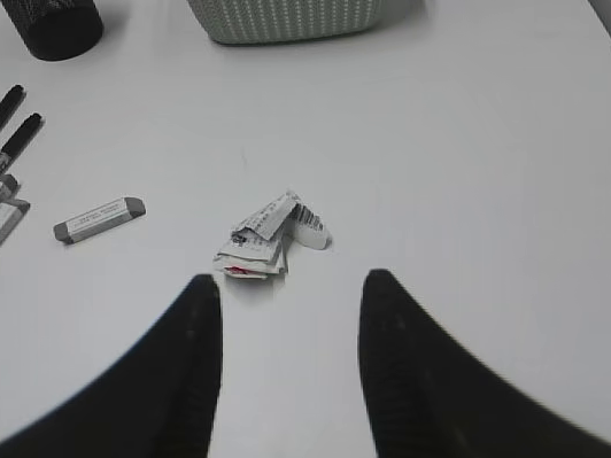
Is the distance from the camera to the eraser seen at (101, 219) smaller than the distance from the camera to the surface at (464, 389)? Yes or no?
no
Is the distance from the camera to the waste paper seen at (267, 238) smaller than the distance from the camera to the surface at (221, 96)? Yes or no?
yes
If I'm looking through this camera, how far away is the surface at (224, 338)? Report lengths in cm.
34.3 cm
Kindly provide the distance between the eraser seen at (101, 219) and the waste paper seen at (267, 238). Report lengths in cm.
12.2 cm
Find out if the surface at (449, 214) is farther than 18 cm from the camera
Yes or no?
yes
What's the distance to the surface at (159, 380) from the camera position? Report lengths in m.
0.079 m
